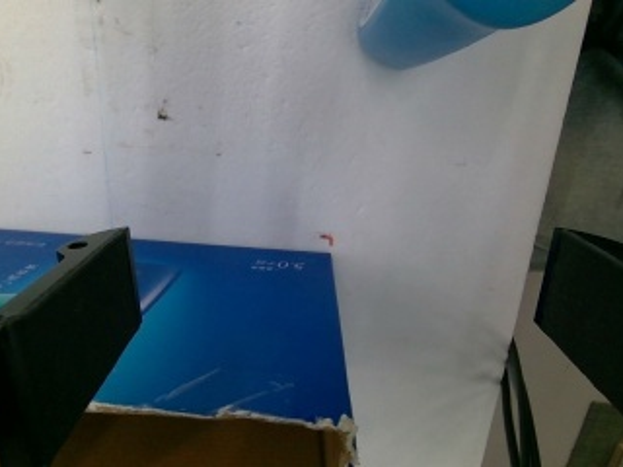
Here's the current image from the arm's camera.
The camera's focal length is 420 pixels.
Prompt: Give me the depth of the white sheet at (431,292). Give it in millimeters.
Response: 307

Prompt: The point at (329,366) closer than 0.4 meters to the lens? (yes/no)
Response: Yes

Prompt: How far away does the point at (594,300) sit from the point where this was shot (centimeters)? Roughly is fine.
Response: 8

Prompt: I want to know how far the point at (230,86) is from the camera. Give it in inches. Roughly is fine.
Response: 10

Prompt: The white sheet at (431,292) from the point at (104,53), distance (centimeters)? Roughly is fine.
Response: 27

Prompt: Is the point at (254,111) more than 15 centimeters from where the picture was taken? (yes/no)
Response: Yes

